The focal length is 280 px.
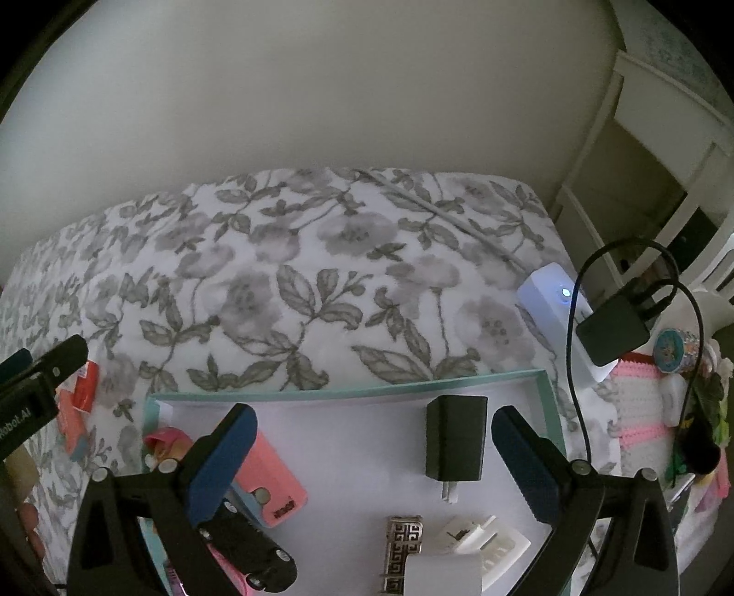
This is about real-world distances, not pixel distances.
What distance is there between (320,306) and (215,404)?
0.110 m

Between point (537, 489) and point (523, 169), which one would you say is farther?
point (523, 169)

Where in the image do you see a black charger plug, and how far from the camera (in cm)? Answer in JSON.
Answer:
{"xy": [456, 438], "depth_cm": 13.6}

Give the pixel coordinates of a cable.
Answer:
(569,341)

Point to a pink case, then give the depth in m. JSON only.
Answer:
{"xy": [274, 484], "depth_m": 0.134}

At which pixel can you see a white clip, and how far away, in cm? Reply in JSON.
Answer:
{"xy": [483, 537], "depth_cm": 11.0}

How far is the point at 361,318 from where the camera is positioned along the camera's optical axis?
0.219 metres

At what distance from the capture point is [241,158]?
0.350 metres

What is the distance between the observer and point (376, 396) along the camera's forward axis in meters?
0.172

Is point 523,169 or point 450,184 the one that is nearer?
point 450,184

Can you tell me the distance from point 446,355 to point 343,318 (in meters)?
0.084

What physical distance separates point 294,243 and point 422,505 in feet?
0.795

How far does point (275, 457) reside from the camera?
148 mm

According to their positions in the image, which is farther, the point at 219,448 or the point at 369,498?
the point at 369,498

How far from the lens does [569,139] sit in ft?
0.990

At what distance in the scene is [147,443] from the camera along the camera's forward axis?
0.129 m

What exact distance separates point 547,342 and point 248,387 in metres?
0.249

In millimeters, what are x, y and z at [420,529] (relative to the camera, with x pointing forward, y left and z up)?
(123, -31, -135)

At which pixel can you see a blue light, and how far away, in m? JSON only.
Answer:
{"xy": [566, 293], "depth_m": 0.203}

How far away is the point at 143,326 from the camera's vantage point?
0.683ft

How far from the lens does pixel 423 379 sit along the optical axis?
0.195 meters

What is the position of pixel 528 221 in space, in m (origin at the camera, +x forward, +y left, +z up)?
(0.297, -0.195, 0.097)

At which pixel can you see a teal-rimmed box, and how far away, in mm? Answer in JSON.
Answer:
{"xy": [348, 393], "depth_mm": 163}
